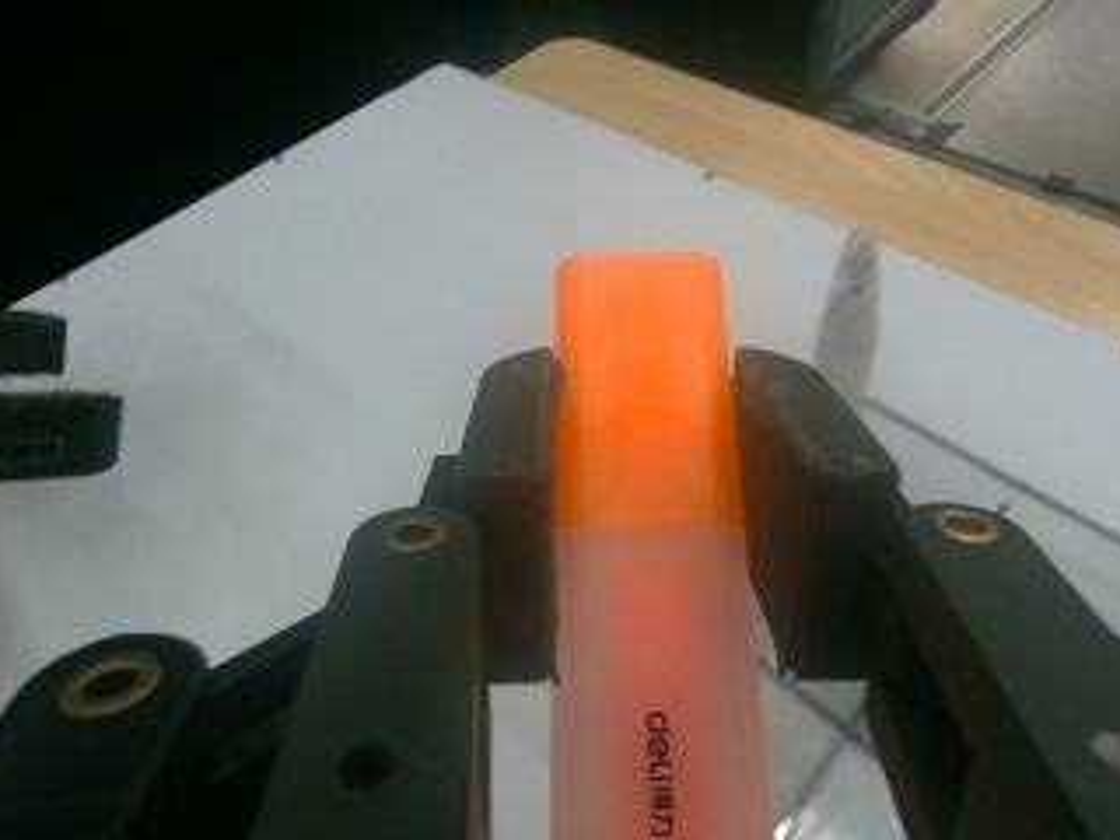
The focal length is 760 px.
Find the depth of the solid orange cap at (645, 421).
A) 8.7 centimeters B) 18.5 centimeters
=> A
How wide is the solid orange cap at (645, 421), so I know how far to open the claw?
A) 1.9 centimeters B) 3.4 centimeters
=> A
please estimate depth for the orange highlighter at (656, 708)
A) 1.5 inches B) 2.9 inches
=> B
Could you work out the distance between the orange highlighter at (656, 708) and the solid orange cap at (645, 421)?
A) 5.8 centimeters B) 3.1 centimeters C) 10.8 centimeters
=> B
